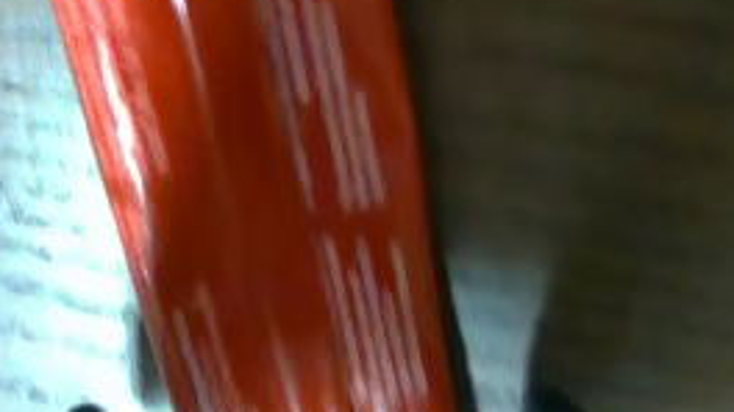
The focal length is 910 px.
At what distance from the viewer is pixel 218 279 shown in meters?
0.085

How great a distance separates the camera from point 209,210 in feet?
0.270

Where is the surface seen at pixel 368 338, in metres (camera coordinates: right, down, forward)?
(0.000, 0.013, 0.088)

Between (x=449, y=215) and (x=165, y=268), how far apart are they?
0.029 metres

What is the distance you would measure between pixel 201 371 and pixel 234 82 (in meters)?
0.029

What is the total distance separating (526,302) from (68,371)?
0.053m

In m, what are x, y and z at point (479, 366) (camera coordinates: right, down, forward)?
(0.012, 0.017, 0.099)

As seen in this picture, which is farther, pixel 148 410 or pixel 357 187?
pixel 148 410

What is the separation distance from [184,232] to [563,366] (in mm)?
43

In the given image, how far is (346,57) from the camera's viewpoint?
0.258ft

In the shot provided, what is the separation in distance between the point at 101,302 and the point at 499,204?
45 millimetres

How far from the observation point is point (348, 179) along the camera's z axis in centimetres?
8.3

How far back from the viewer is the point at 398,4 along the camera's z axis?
84 mm

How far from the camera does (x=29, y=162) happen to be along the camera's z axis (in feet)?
0.307

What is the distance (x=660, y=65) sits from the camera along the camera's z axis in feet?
0.276

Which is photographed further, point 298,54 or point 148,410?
point 148,410

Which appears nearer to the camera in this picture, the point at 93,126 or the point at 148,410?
the point at 93,126

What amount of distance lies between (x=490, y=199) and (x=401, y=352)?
17 mm

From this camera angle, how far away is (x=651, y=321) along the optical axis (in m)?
0.095

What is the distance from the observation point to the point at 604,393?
9.9 centimetres

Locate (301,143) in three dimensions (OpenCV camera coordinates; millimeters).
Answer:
(-6, -6, 81)
